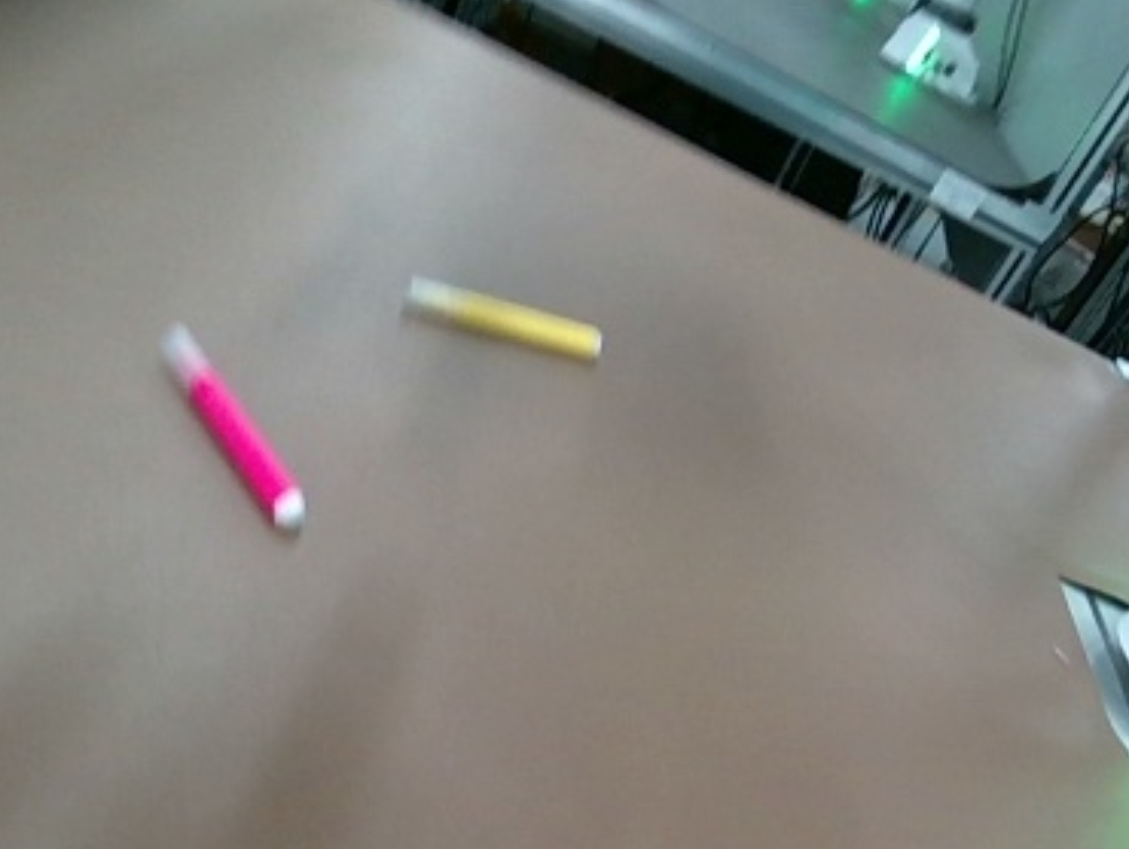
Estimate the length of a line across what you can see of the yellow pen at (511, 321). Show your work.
Physical size: about 12.8 cm
Edge pixels: (411, 293), (598, 347)
Apparent size = sqrt((598 - 411)^2 + (347 - 293)^2) = 195 px
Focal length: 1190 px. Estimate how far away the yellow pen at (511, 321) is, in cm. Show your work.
Distance from the camera = focal length * physical size / apparent size = 1190 * 12.8 / 195 = 78.1 cm
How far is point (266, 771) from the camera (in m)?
0.429
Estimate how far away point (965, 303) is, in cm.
132.8
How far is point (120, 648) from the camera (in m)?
0.442
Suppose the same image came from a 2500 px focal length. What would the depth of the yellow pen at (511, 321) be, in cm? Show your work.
Distance from the camera = focal length * physical size / apparent size = 2500 * 12.8 / 195 = 164.1 cm
